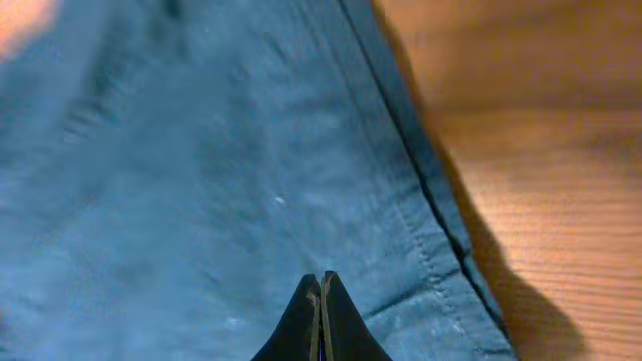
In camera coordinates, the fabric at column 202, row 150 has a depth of 175 mm.
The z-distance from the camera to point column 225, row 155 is 171 mm.
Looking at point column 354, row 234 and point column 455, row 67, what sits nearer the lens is point column 455, row 67.
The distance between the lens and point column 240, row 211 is 174 mm.
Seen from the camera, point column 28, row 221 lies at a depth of 242 mm.
